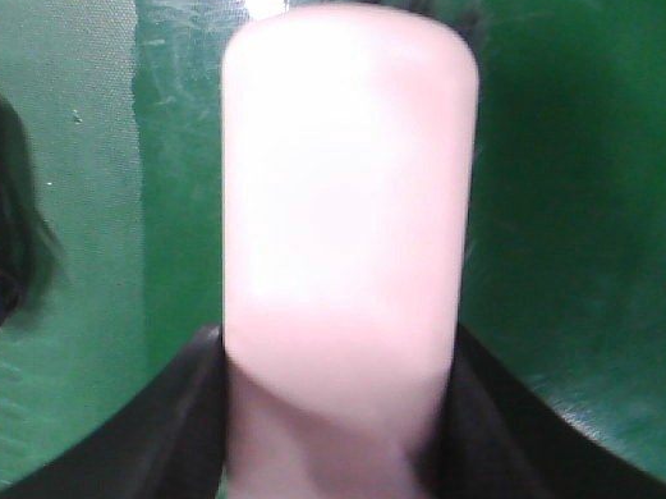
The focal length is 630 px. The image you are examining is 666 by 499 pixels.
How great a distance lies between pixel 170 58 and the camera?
0.216m

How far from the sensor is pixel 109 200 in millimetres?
240

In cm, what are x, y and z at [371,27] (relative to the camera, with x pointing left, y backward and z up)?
(-0.6, -8.9, 3.2)

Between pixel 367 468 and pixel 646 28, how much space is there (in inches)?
6.13

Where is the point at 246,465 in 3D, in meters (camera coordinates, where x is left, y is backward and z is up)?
(0.014, -0.106, -0.035)

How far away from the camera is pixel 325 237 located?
0.305 feet

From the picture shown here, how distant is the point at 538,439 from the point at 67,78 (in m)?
0.208

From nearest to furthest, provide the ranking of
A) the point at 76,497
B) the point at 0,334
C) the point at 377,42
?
1. the point at 76,497
2. the point at 377,42
3. the point at 0,334

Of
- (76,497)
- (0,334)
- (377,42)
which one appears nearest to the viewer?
(76,497)

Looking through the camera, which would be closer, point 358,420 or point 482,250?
point 358,420

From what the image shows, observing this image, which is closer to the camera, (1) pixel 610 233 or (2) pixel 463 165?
(2) pixel 463 165

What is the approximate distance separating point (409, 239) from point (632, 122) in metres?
0.134

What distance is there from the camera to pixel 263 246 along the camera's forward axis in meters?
0.096

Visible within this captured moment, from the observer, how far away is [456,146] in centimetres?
9.6

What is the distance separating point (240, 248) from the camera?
0.099 m

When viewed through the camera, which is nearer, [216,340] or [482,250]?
[216,340]

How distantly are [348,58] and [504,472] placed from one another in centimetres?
5.7

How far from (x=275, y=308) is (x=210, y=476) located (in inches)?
1.01

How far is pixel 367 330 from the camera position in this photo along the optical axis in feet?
0.316

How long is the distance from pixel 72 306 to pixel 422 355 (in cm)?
20.1

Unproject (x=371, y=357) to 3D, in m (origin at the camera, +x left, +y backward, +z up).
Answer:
(-0.006, -0.097, -0.016)

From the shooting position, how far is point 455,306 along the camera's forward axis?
0.105 m

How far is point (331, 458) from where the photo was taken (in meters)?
0.103
